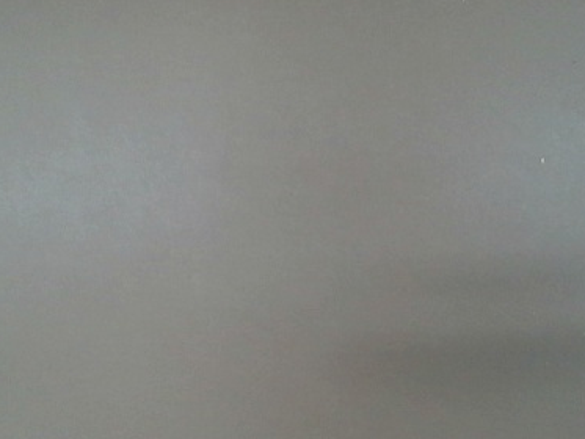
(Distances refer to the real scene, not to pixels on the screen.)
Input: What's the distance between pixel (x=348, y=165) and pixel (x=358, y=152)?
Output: 1.6 cm
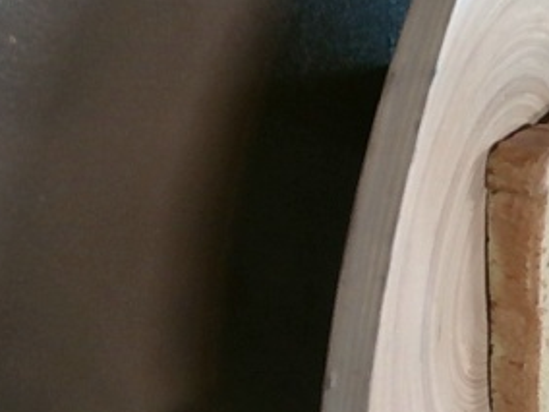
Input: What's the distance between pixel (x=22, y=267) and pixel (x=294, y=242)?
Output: 6.9 cm
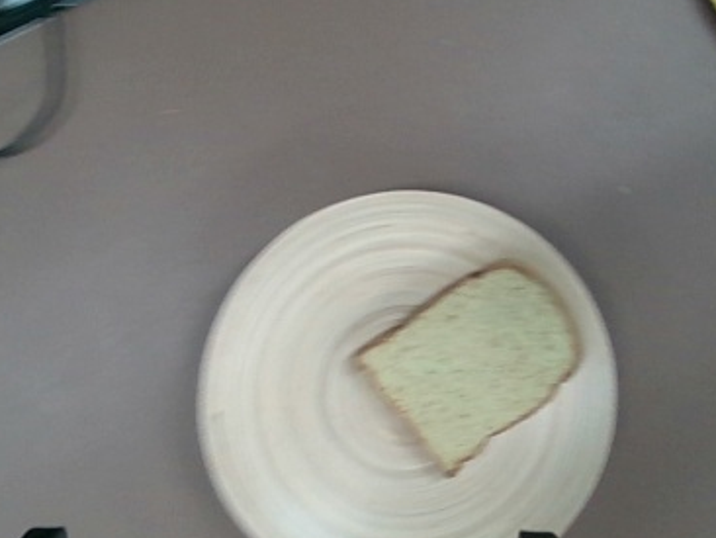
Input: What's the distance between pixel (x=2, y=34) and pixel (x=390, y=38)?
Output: 29.3 cm
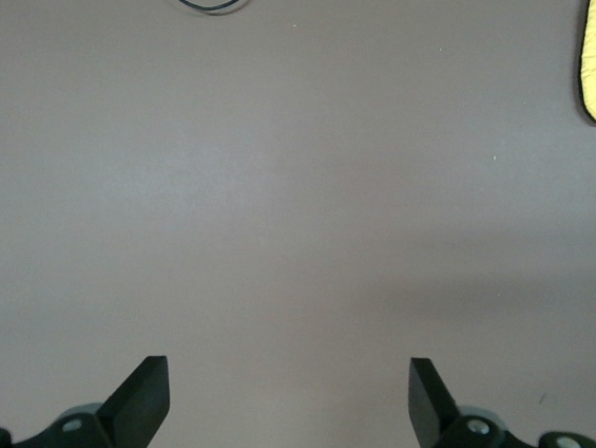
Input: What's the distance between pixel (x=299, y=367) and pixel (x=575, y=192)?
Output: 49.7 cm
